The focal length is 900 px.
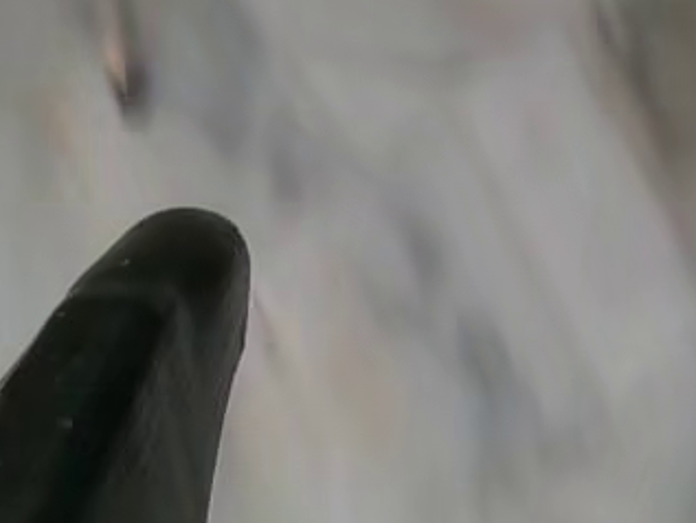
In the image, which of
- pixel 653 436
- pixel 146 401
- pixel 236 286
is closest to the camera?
pixel 146 401

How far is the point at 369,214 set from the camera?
2.412 feet

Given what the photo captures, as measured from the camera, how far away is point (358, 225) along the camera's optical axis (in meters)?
0.73

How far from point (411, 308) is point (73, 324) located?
633 mm

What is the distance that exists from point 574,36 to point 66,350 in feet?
2.49

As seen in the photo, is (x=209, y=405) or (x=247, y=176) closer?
(x=209, y=405)

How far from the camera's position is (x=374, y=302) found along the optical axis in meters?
0.71

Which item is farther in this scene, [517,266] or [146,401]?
[517,266]

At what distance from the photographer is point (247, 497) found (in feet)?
2.25

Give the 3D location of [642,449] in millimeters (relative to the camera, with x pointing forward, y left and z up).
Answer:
(646, -215, -137)

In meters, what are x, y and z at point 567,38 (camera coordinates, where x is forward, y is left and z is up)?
(0.766, -0.196, 0.198)

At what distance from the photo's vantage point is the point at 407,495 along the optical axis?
66.5 centimetres

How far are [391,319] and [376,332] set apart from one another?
0.61 inches

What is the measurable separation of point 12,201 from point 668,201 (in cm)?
56.8

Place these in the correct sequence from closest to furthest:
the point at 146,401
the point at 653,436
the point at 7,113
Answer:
the point at 146,401 < the point at 653,436 < the point at 7,113

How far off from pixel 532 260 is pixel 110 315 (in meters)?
0.65

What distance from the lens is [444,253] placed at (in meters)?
0.71

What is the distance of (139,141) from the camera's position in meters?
0.80

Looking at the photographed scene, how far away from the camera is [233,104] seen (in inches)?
31.17

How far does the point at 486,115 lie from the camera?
0.75m

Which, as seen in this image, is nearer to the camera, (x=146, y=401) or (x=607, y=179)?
(x=146, y=401)

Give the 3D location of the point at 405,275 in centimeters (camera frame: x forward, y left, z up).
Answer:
(71.1, -4.6, -1.1)

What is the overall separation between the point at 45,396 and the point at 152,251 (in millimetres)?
23
